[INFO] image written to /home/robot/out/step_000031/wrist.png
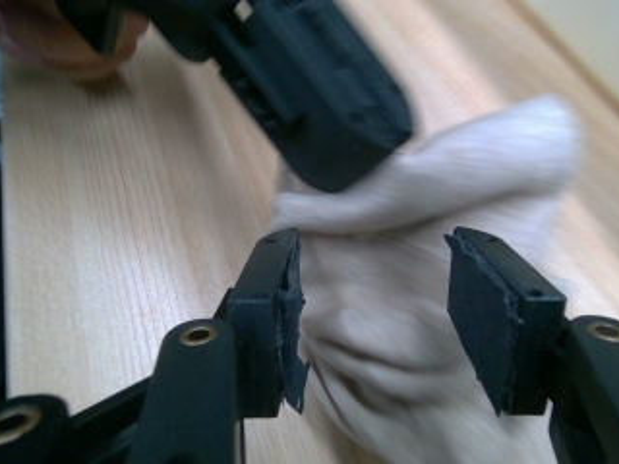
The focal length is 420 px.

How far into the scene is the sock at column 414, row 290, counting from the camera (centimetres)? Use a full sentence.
The depth of the sock at column 414, row 290 is 9.9 centimeters.
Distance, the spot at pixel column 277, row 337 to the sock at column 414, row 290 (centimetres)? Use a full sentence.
Between the spot at pixel column 277, row 337 and the sock at column 414, row 290, the distance is 4.3 centimeters.
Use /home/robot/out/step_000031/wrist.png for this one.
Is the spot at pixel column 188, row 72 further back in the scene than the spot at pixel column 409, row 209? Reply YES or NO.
YES
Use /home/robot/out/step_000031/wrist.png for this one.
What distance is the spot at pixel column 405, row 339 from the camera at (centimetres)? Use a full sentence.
As far as I can tell, the spot at pixel column 405, row 339 is 9.6 centimeters from the camera.
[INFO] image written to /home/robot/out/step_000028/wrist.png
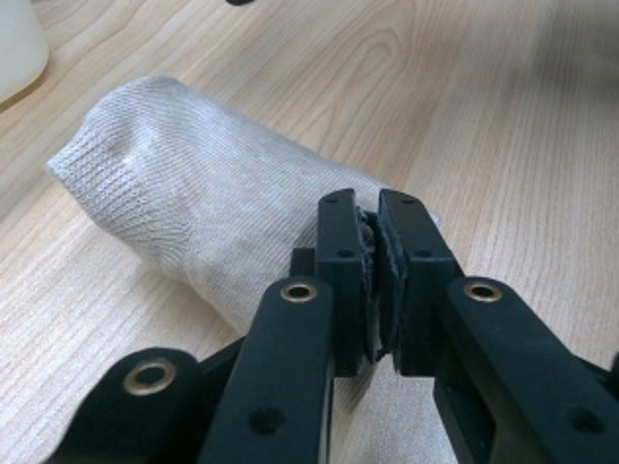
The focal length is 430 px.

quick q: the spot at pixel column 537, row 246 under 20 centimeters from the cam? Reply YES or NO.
YES
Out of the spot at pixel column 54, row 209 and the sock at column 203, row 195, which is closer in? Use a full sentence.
The nearer to the camera, of the spot at pixel column 54, row 209 and the sock at column 203, row 195, is the sock at column 203, row 195.
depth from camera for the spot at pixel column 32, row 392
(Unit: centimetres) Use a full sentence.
Along the camera's viewing axis, the spot at pixel column 32, row 392 is 10.7 centimeters out.
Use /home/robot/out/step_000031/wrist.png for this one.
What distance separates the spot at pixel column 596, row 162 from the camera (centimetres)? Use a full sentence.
Measured from the camera, the spot at pixel column 596, row 162 is 15.1 centimeters away.
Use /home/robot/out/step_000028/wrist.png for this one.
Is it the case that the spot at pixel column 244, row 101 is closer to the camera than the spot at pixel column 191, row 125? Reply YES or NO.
NO
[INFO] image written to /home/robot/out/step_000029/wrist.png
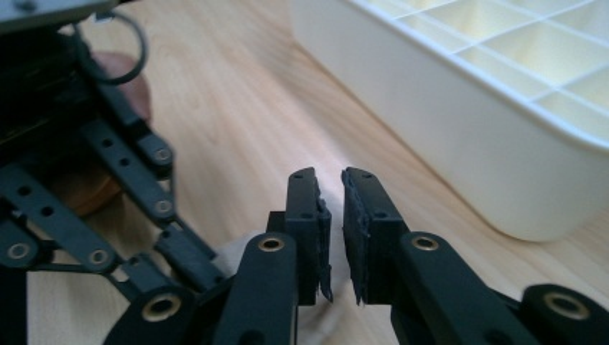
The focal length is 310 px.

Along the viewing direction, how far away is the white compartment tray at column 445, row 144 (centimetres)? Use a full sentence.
From the lens, the white compartment tray at column 445, row 144 is about 17.2 centimeters away.
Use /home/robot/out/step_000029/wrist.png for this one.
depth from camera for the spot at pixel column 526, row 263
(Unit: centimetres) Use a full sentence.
The distance from the camera to the spot at pixel column 526, row 263 is 15.7 centimeters.
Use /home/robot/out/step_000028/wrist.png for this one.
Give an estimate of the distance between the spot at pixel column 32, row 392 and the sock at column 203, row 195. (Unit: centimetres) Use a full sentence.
The vector from the spot at pixel column 32, row 392 to the sock at column 203, row 195 has a length of 6.4 centimeters.
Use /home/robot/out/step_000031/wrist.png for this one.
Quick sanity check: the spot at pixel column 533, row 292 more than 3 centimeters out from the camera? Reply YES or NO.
YES
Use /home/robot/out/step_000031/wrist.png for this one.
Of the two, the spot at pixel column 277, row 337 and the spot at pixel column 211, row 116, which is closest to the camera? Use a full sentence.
Of the spot at pixel column 277, row 337 and the spot at pixel column 211, row 116, the lower depth value goes to the spot at pixel column 277, row 337.
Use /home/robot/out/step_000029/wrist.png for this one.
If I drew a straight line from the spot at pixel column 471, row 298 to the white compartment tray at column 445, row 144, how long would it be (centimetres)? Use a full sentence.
The spot at pixel column 471, row 298 and the white compartment tray at column 445, row 144 sit about 13.5 centimeters from each other.
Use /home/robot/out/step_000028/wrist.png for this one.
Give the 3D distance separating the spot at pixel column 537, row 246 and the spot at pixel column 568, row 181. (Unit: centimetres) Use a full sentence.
The vector from the spot at pixel column 537, row 246 to the spot at pixel column 568, row 181 has a length of 3.7 centimeters.
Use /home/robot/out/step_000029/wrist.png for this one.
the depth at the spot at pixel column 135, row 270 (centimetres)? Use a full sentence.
Relative to the camera, the spot at pixel column 135, row 270 sits at a depth of 10.5 centimeters.
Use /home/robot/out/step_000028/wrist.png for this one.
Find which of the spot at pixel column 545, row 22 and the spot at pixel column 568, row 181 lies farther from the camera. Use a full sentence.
Of the spot at pixel column 545, row 22 and the spot at pixel column 568, row 181, the one sitting further away is the spot at pixel column 545, row 22.
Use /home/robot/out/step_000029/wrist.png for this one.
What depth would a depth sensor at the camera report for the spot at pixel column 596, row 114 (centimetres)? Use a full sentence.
Seen from the camera, the spot at pixel column 596, row 114 lies at a depth of 15.6 centimeters.
